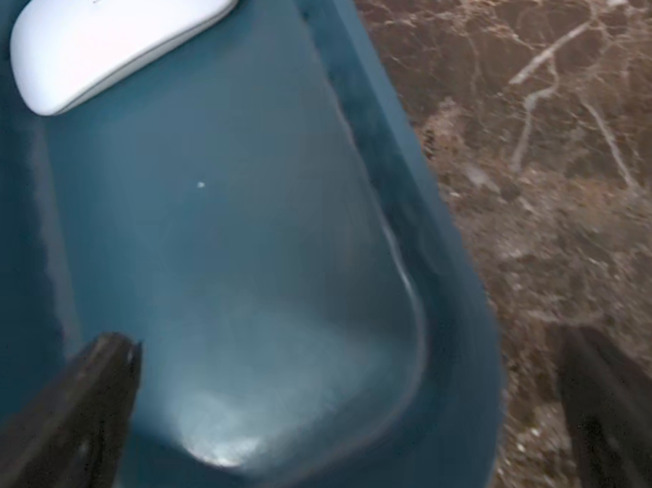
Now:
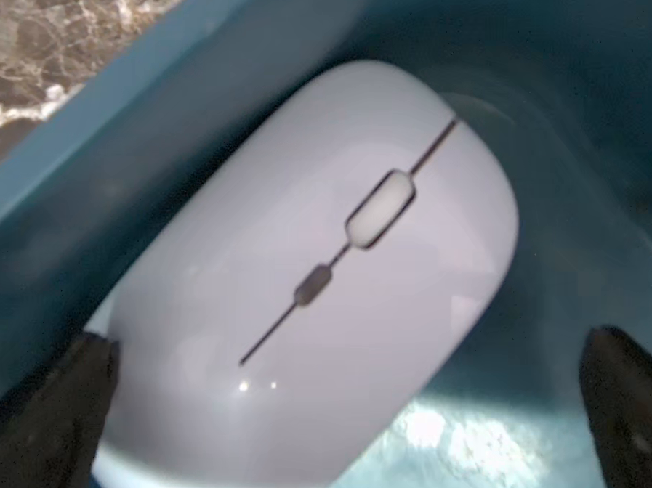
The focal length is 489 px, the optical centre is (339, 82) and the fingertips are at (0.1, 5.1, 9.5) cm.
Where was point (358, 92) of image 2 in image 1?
out of view
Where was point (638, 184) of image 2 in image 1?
[303, 7]
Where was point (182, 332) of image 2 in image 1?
out of view
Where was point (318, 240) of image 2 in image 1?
out of view
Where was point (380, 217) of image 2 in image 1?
out of view
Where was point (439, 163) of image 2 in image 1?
out of view
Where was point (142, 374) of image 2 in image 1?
out of view
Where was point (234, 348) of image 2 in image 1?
out of view
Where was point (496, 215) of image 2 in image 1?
out of view
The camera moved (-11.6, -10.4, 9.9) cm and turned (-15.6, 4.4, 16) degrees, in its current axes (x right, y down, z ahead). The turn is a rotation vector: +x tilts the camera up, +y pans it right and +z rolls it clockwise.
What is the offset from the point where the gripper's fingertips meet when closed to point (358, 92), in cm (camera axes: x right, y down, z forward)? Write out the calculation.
Match in image 1: out of view, so can't triangulate
Depth ≈ 10.2 cm
Right of the camera = (x - centre x) × depth / focal length = (358 - 339) × 10.2 / 489 = 0.4 cm
Down from the camera = (y - centre y) × depth / focal length = (92 - 82) × 10.2 / 489 = 0.2 cm
Offset = (right, down, depth) - fingertips = (0.4, 0.2, 10.2) - (0.1, 5.1, 9.5) = (0.3, -4.9, 0.7) cm
Between the fingers? no
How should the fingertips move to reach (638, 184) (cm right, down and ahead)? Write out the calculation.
Match in image 1: (303, 7)
Lens distortion: small
Corrected for the turn = (303, 7) rotated by (15.6, -4.4, -16) degrees = (220, -119)
Parallax in x = 220 - 638 = -418 px
Pixels from centre = 220 - 339 = -119 px
Depth = (focal length × move right - pixels from centre × move ahead) / parallax = (489 × (-11.6) - (-119) × 9.9) / (-418) = (-5672.4 - (-1178.1)) / (-418) = -4494.3 / (-418) = 10.8 cm
Right of the camera = (x - centre x) × depth / focal length = (638 - 339) × 10.8 / 489 = 6.6 cm
Down from the camera = (y - centre y) × depth / focal length = (184 - 82) × 10.8 / 489 = 2.3 cm
Offset = (right, down, depth) - fingertips = (6.6, 2.3, 10.8) - (0.1, 5.1, 9.5) = (6.5, -2.8, 1.3) cm
Between the fingers? no
